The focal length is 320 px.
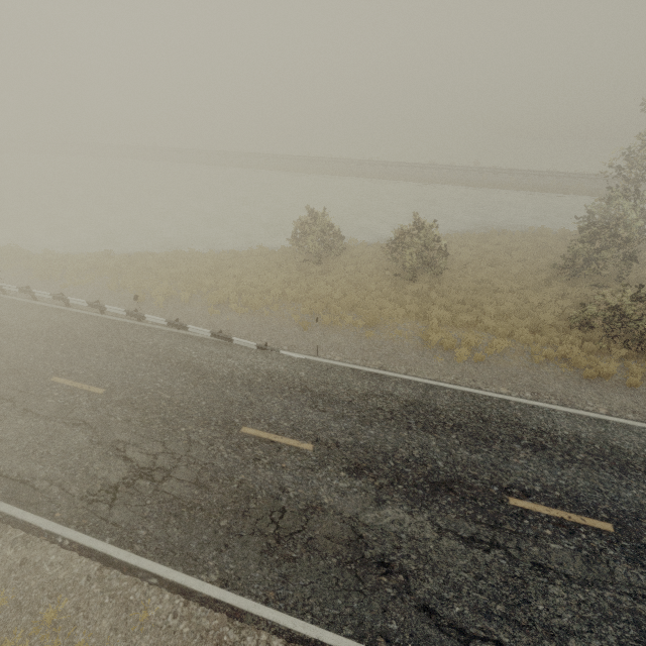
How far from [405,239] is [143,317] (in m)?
12.2

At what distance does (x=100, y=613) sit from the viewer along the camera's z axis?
262 inches

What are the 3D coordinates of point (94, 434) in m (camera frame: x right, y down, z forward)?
(-6.82, 3.33, 9.63)

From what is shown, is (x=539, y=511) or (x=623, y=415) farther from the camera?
(x=623, y=415)

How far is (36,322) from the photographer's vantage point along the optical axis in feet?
46.1

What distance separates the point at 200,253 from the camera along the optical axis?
1908cm

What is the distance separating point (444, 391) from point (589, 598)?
5655 mm

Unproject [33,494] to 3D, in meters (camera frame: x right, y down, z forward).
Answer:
(-7.48, 4.43, 8.36)

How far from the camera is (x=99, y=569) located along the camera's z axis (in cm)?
720

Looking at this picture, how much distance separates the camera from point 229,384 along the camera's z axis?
11180 mm

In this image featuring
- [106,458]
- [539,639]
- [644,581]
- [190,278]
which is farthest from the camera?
[190,278]

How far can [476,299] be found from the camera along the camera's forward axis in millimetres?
15383

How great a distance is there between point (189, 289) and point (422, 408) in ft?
40.1

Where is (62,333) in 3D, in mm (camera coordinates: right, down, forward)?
(-10849, 441, 13430)

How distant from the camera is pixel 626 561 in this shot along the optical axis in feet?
23.2

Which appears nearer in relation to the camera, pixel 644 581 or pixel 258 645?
pixel 258 645

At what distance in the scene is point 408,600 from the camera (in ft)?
21.7

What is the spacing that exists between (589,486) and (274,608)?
8259mm

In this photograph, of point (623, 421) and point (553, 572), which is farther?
point (623, 421)

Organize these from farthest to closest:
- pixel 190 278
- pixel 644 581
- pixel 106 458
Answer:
pixel 190 278, pixel 106 458, pixel 644 581

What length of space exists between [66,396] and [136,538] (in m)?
5.90

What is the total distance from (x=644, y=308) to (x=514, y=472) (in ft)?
31.1
